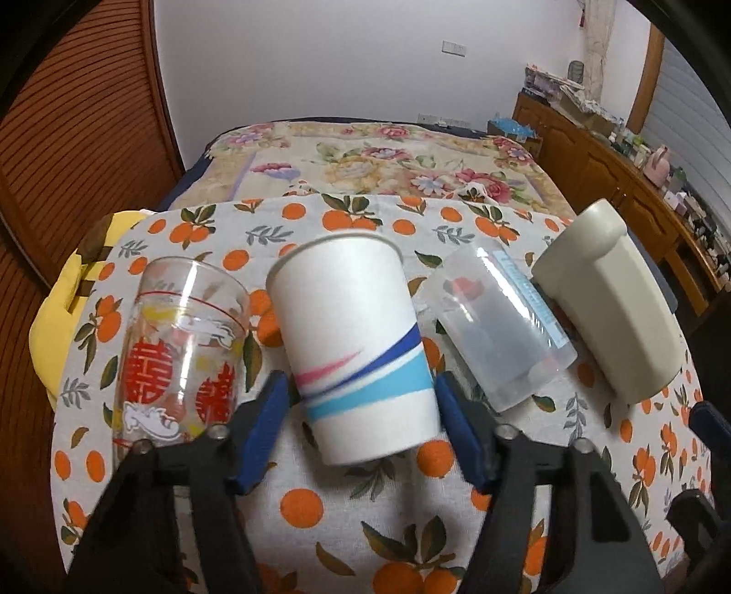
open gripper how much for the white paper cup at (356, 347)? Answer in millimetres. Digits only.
53

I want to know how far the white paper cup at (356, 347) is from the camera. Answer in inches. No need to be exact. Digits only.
4

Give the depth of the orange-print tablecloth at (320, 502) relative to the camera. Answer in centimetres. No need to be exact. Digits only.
11

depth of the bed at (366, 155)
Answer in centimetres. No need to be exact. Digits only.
85

